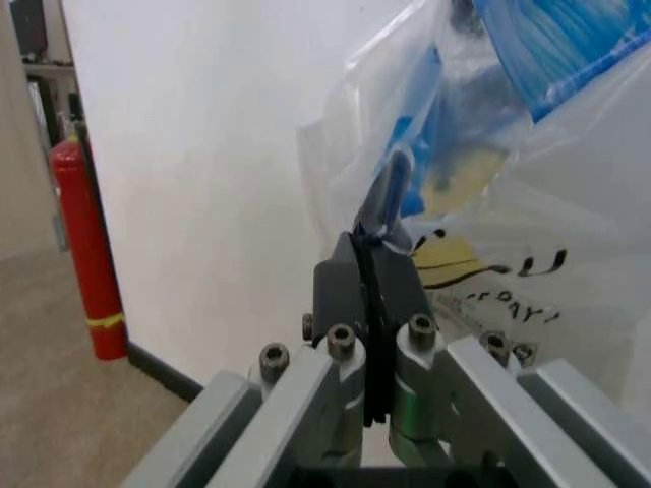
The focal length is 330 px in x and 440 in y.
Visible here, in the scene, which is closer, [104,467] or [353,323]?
[353,323]

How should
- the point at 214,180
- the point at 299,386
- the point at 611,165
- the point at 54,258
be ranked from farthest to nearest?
1. the point at 54,258
2. the point at 214,180
3. the point at 611,165
4. the point at 299,386

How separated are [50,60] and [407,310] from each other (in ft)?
9.690

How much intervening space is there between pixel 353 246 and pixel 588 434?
8.4 centimetres

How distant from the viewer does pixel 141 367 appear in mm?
840

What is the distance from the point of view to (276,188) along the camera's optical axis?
0.477 m

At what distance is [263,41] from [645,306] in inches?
18.19

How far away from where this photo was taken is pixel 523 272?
29.5cm

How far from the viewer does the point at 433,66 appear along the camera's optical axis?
317 millimetres

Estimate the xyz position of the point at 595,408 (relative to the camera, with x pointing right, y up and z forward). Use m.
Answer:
(0.055, -0.024, 0.065)

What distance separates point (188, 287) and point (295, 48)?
1.359 ft

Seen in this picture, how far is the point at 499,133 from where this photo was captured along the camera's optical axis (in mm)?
297

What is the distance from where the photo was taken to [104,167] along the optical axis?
2.451 ft

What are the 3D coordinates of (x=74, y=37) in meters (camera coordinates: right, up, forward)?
(-0.535, 0.341, 0.704)

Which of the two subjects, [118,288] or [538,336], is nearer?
[538,336]

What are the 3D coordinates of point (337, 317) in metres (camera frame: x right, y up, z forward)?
(0.005, -0.016, 0.100)

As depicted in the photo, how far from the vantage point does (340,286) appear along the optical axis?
4.36 inches

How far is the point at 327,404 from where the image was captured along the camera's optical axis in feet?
0.251

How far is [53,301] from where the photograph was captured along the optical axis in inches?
43.71

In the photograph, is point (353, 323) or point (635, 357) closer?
point (353, 323)

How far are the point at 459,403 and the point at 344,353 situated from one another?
0.095 feet

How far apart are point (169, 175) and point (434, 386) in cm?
62.5

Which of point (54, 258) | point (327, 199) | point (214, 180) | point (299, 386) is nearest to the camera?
point (299, 386)
